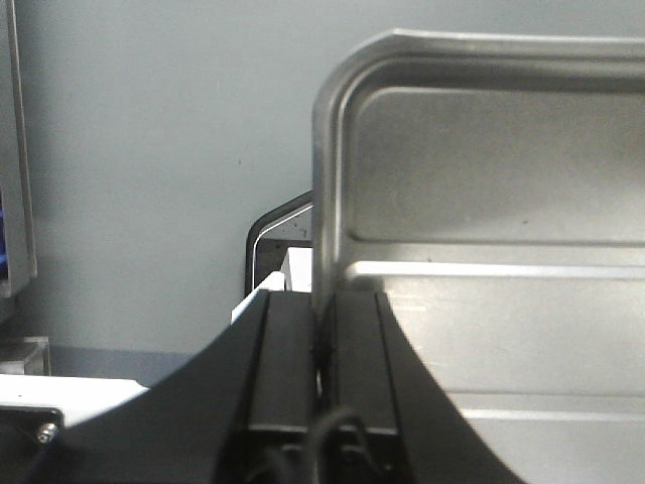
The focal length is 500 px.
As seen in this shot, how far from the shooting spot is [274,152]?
3.285ft

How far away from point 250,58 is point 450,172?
874 mm

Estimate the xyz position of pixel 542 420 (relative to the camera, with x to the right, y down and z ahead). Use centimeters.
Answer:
(7.5, 6.5, 16.2)

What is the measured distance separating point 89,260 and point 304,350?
40.84 inches

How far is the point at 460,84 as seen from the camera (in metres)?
0.13

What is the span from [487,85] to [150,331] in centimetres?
102.7

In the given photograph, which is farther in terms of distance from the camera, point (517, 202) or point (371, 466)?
point (517, 202)

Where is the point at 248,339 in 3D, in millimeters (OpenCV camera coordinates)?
(-12, 23, 95)

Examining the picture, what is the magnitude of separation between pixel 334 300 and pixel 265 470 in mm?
43

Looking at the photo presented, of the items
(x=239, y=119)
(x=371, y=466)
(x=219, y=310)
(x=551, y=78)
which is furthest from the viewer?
(x=219, y=310)

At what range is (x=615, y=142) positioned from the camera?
0.14 metres

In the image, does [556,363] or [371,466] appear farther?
[556,363]

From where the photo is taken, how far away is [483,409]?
0.16m

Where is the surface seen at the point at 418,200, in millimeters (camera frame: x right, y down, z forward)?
(30, -5, 138)

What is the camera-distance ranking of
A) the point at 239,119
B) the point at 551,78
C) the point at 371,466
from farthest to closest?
the point at 239,119 > the point at 551,78 > the point at 371,466

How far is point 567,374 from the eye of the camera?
0.519 ft

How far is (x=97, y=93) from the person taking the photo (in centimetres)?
98.8

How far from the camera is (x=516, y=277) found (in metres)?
0.15

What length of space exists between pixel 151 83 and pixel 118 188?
23.8 cm

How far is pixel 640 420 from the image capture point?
0.16 m

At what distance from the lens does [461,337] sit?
152mm

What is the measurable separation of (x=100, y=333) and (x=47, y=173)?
1.139 feet
